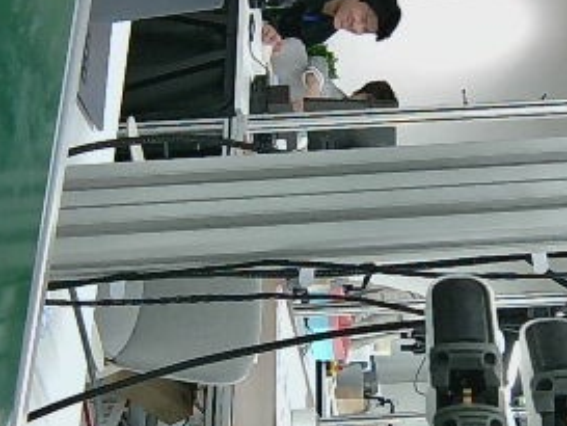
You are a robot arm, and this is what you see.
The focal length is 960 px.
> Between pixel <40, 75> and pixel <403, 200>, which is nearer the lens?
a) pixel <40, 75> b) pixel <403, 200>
a
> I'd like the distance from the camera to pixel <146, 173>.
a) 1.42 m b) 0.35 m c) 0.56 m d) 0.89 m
c
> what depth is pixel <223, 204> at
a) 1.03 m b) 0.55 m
b
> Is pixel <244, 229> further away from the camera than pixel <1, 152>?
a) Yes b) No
a
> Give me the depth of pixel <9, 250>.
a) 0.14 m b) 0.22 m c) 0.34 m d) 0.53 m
c
